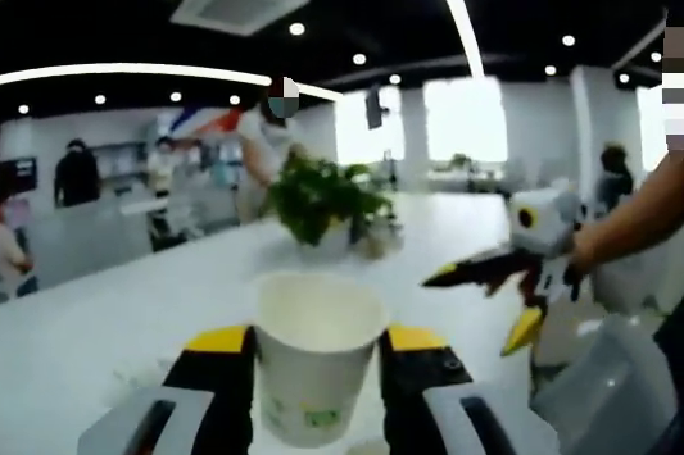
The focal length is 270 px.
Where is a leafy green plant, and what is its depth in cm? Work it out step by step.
Pixel: (316, 195)
Edges: (278, 214), (367, 171)
Span in the image = sqrt((367 - 278)^2 + (214 - 171)^2) = 99 px
True span ≈ 29.2 cm
Depth = focal length * true span / span in the image = 270 * 29.2 / 99 = 79.6 cm
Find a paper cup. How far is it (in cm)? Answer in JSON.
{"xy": [320, 324], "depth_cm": 9.8}
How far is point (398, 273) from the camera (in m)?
0.667
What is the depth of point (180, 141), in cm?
471.8
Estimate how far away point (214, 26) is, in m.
2.125
